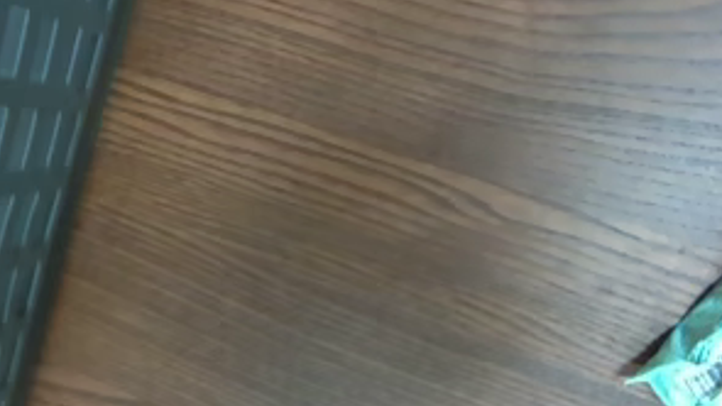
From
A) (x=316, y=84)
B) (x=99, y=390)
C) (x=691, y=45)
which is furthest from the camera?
(x=99, y=390)

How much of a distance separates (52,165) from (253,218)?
0.321ft

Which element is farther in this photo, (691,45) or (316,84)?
(316,84)

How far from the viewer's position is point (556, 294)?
368 mm

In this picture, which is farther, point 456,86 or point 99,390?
point 99,390

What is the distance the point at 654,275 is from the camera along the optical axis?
0.360m

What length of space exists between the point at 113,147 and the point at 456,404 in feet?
0.701

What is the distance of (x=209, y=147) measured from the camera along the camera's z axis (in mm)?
393

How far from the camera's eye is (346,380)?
1.267 ft

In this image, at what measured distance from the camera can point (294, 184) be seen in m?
0.387

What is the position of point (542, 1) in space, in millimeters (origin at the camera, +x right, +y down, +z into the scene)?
(79, -89, 364)

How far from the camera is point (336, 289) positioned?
38.5cm

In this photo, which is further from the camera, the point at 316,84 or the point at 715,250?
the point at 316,84

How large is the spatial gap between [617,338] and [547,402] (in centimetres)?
4.3

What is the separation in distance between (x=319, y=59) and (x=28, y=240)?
0.161 metres

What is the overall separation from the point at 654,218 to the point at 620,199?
0.017 metres

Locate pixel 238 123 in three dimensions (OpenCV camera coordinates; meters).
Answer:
(-0.061, -0.039, 0.390)

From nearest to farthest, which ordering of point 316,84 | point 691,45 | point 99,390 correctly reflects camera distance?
point 691,45
point 316,84
point 99,390

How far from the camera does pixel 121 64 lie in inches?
15.77

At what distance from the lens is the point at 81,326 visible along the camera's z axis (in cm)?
41.0

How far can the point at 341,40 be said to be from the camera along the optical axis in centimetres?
38.0

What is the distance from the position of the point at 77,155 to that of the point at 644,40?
26.7cm

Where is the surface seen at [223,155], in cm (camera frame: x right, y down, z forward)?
(-6.8, -2.3, 39.2)
